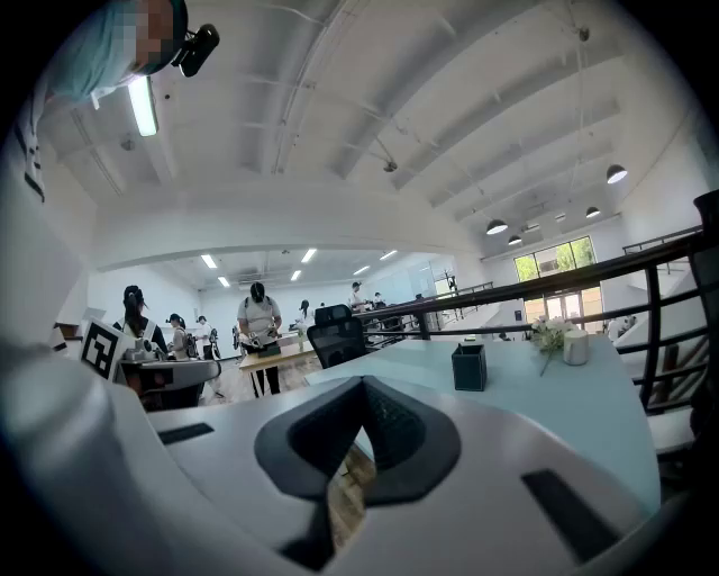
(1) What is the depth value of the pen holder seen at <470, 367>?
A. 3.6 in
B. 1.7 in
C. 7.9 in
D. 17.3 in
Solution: D
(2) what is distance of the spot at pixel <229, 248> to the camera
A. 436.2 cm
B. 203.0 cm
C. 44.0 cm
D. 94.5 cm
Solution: B
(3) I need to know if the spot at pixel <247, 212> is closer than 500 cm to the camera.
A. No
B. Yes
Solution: B
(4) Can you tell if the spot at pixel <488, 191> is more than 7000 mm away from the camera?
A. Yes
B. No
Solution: B
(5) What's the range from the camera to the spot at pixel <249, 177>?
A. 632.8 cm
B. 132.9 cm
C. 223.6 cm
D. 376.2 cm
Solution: C
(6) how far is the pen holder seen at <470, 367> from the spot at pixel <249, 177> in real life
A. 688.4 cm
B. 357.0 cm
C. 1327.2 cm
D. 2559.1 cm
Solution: B
